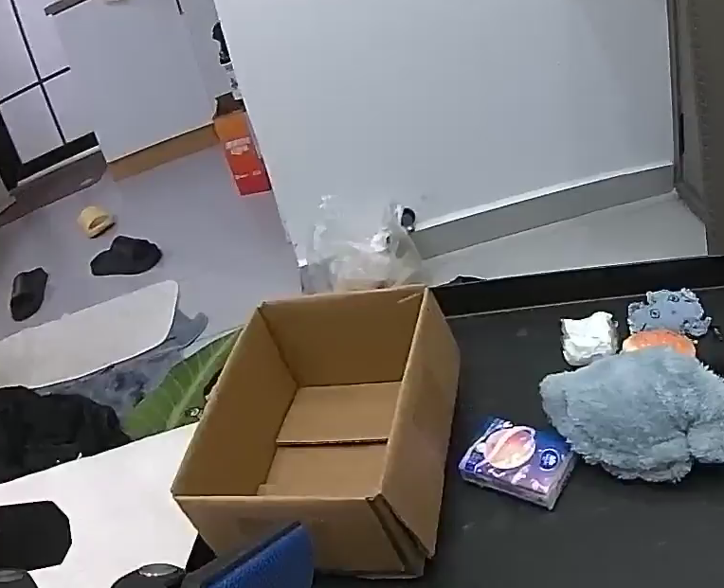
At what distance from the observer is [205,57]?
7.945 feet

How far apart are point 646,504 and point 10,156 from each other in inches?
129.10

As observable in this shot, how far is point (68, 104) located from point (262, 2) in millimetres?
2029

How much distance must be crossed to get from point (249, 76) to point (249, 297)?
0.534 metres

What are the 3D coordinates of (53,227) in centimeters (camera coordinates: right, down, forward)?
(-117.3, -26.2, 247.6)

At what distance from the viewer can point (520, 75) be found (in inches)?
54.86

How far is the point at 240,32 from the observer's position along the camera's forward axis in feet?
4.259

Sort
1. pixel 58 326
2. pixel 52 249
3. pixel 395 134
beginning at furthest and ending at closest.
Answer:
1. pixel 52 249
2. pixel 58 326
3. pixel 395 134

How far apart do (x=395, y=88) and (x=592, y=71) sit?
0.419 metres

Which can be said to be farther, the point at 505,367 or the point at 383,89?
the point at 383,89

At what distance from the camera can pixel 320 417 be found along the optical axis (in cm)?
57.9

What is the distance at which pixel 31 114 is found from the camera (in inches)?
114.84

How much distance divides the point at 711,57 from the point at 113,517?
0.657 metres

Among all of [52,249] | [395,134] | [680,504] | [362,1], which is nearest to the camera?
[680,504]

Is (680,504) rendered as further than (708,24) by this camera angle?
No

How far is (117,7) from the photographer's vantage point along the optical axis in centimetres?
227.5

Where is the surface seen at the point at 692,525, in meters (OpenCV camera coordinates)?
(0.204, 0.146, 0.392)

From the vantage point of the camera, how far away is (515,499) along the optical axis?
0.457 m

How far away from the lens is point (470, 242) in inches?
61.81

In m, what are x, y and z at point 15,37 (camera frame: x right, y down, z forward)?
(-1.589, -1.129, 2.721)

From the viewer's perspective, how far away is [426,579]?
432 millimetres

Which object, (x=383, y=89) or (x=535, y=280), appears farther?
(x=383, y=89)

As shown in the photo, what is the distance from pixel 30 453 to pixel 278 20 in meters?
0.925
